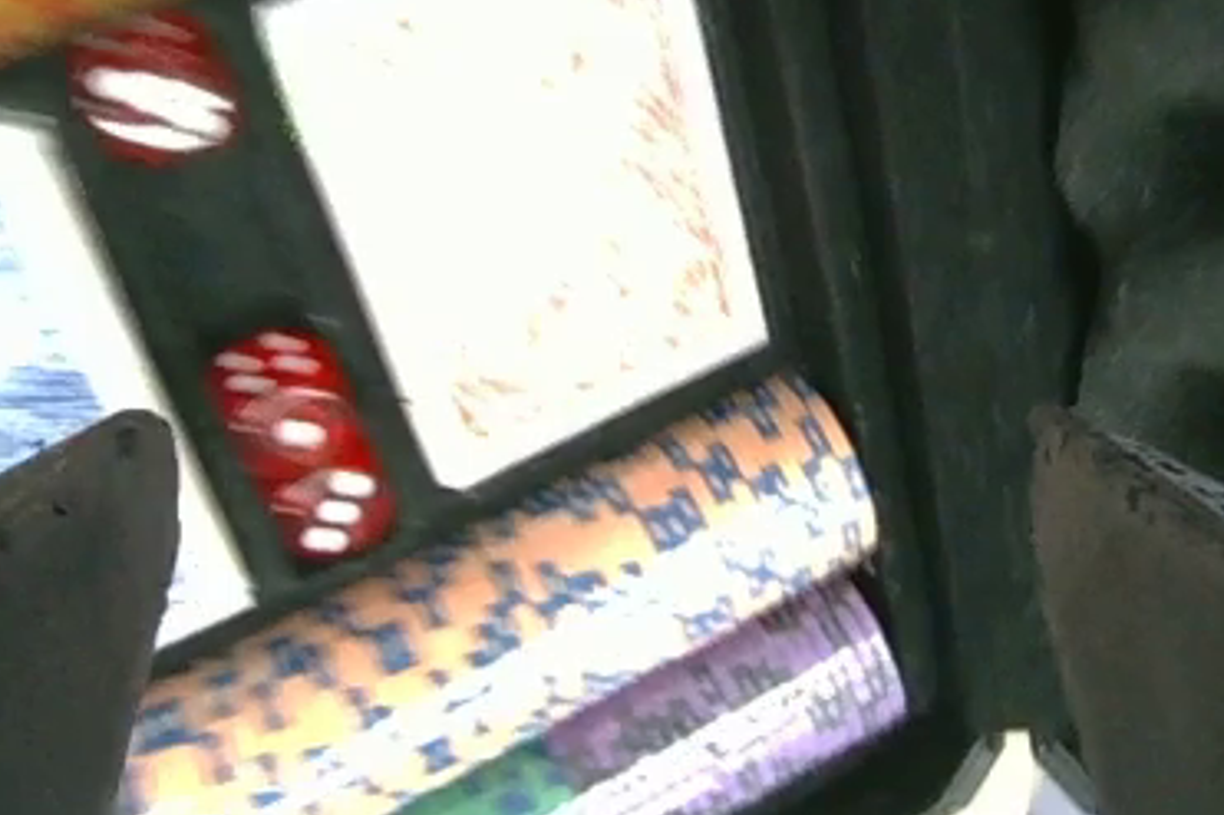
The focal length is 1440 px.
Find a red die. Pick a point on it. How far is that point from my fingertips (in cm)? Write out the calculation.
Where the fingertips would meet: pixel (602, 455), depth ≈ 14.8 cm
Red die: pixel (288, 410), depth ≈ 23.2 cm
Forward = object depth - fingertip depth = 23.2 - 14.8 = 8.4 cm
Right of the fingertips ≈ -5.2 cm
Down from the fingertips ≈ 0.8 cm
Distance = √(forward² + right² + down²) = √(8.4² + (-5.2)² + 0.8²) = 9.9 cm
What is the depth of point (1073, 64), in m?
0.227
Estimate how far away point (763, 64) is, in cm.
23.5
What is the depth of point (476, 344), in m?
0.240
